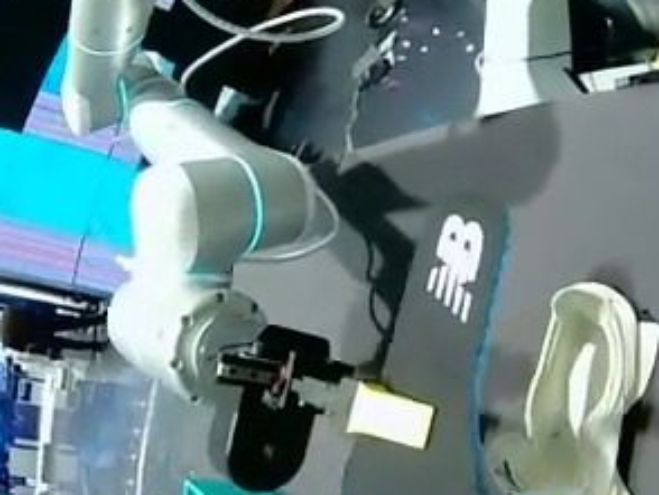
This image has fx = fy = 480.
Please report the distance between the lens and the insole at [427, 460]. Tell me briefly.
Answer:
0.207 meters or so.
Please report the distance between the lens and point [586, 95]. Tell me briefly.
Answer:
0.499 meters or so.
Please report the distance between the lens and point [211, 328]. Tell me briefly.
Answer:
0.340 meters or so.
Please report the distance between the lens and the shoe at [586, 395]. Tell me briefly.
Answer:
0.375 meters or so.
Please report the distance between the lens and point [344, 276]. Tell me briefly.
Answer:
0.754 meters or so.
